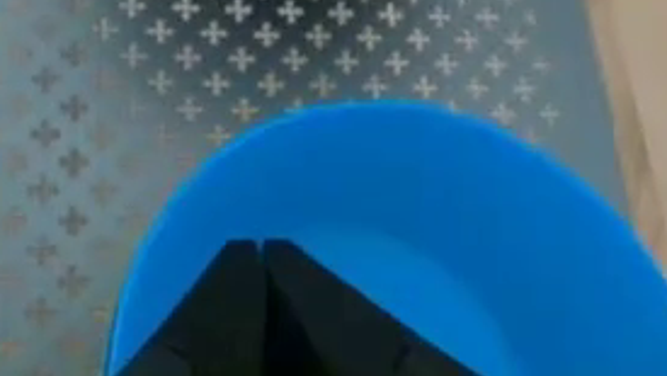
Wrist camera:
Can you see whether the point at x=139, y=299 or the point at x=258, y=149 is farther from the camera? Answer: point at x=258, y=149
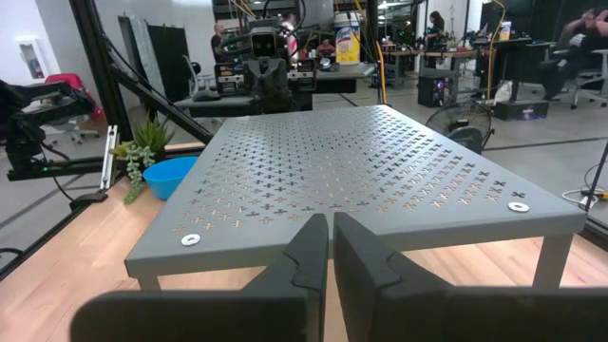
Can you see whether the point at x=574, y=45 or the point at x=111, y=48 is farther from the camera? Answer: point at x=574, y=45
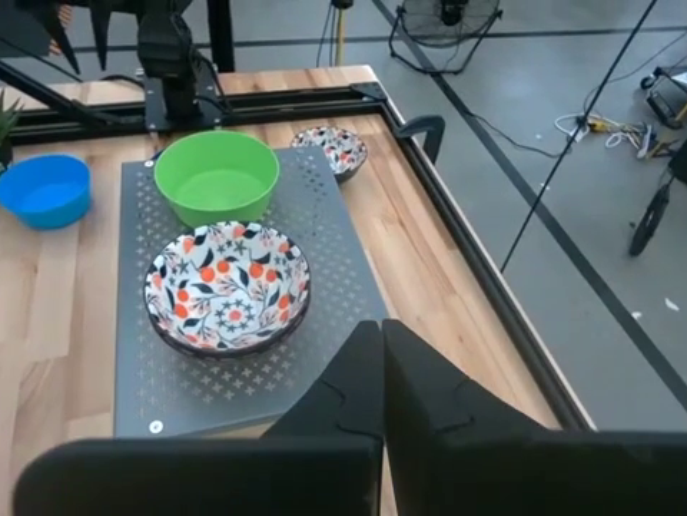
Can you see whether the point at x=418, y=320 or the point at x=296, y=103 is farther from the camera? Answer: point at x=296, y=103
